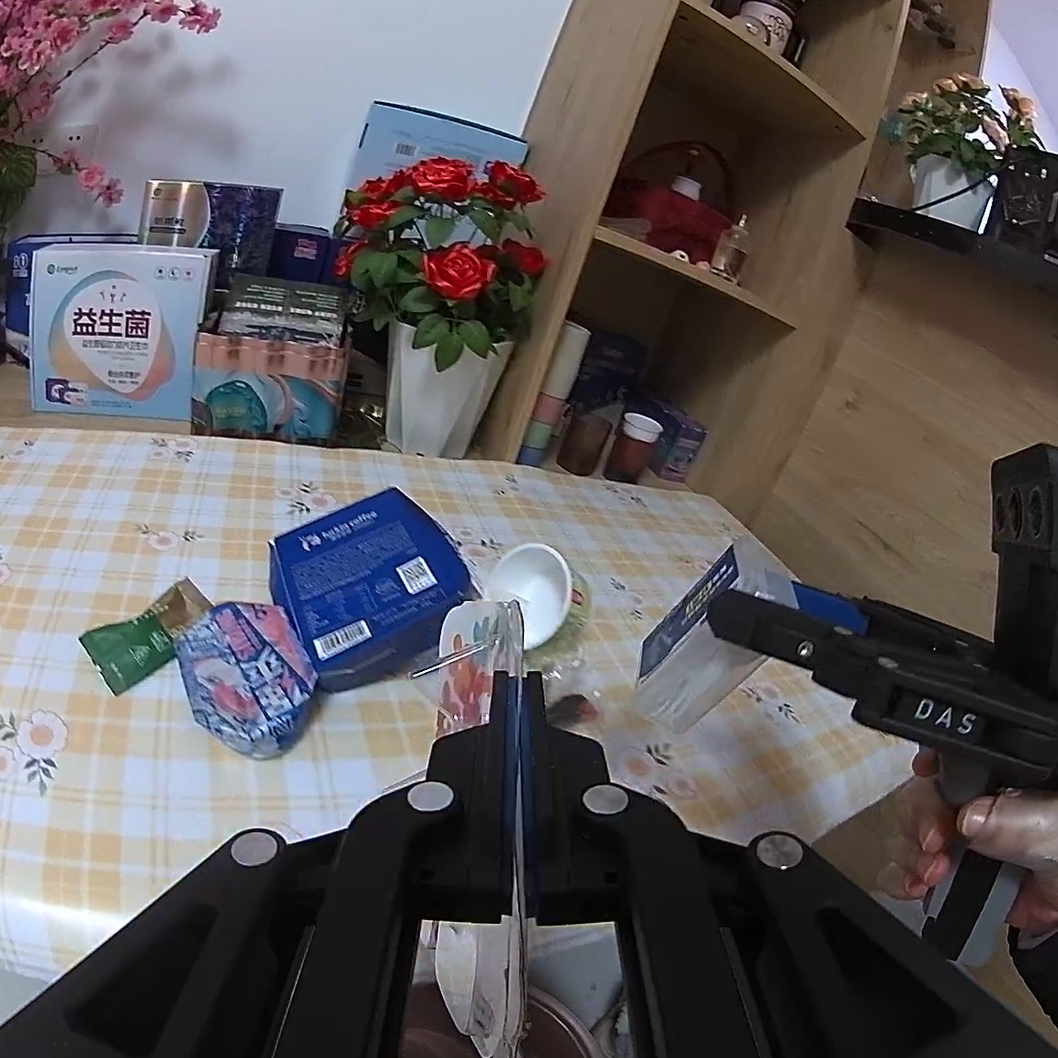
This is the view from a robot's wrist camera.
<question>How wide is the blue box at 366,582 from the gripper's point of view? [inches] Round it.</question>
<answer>Looks like 5 in.</answer>
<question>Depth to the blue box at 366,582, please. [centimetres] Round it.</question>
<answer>About 40 cm.</answer>
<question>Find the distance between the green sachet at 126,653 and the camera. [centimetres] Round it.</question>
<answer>I'd say 32 cm.</answer>
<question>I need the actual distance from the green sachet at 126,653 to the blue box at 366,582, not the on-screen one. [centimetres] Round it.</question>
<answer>Estimated: 19 cm.</answer>
